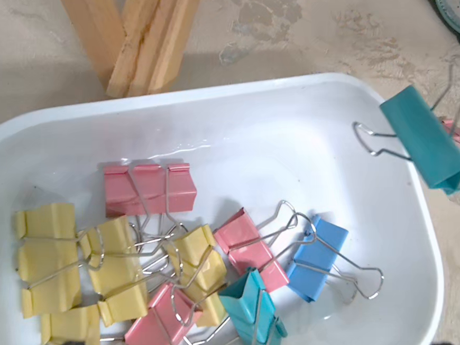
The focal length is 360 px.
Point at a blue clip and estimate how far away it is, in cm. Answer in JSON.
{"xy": [244, 296], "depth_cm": 20.2}
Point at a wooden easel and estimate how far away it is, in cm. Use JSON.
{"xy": [135, 44], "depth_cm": 18.5}
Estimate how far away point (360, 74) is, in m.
0.310
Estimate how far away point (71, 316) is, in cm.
17.8
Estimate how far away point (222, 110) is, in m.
0.202
